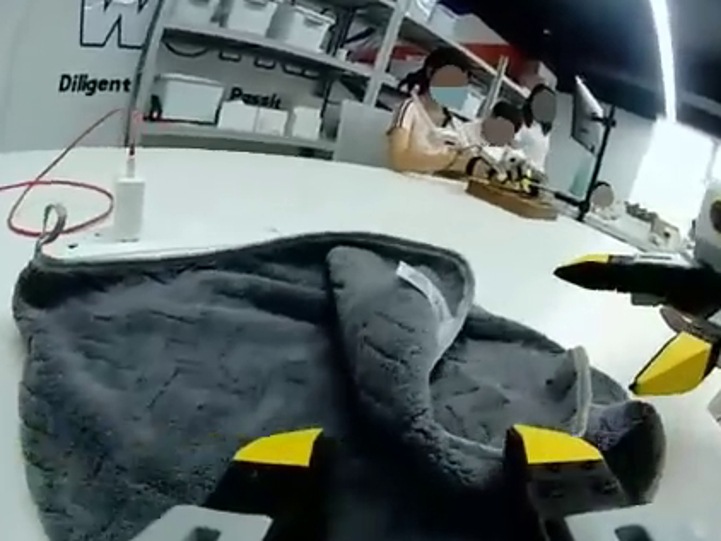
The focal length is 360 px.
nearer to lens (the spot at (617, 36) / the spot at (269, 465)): The spot at (269, 465)
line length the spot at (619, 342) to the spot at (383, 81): 8 feet
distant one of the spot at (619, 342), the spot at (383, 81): The spot at (383, 81)
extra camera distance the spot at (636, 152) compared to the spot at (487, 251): 11 feet
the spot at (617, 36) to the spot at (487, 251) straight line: 13 feet
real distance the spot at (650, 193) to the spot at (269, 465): 19 feet
